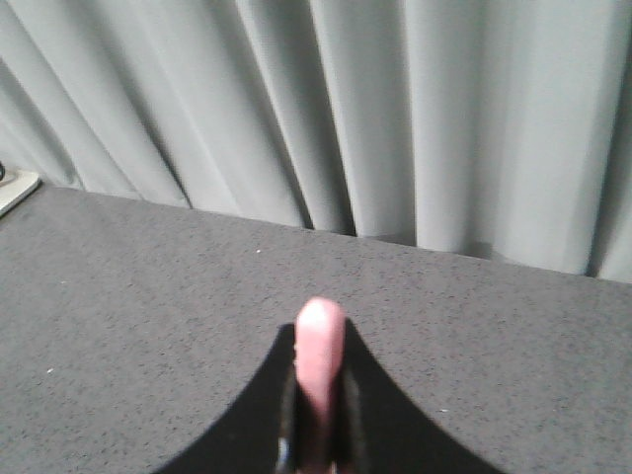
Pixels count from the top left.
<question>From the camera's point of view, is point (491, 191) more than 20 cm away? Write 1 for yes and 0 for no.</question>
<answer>1</answer>
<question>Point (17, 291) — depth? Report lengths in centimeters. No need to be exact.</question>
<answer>I'd estimate 69 cm.</answer>
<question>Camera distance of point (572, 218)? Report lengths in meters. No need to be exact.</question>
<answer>0.49 m, roughly.</answer>
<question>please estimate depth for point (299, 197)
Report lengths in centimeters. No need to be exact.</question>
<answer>Roughly 67 cm.</answer>
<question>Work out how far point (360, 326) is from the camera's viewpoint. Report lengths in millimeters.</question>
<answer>I'd estimate 536 mm.</answer>
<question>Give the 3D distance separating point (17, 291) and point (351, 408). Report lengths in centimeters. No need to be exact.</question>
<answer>They're about 75 cm apart.</answer>
